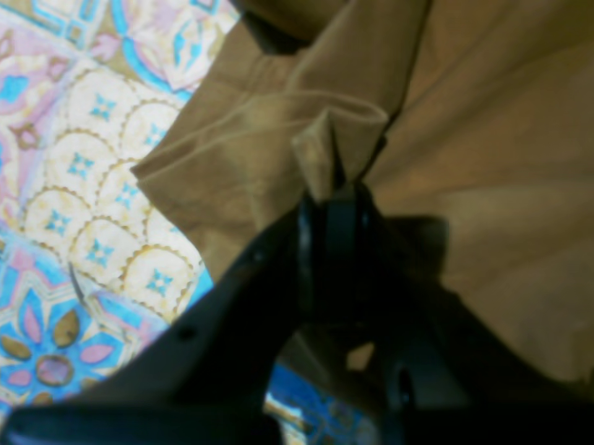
Between pixel 15,145 and pixel 481,69, the more distant from the lens is pixel 15,145.
Measured from the camera, the closer of pixel 103,119 and pixel 422,377 is pixel 422,377.
Of the pair pixel 377,29 and pixel 186,80, the one farther out is pixel 186,80.
Along the camera's viewing axis, pixel 25,279 is 7 inches out.
Taking depth into account, pixel 422,377 and pixel 25,279 are 7 inches apart.
Going straight from pixel 186,80 to pixel 377,29 covers 3 inches.
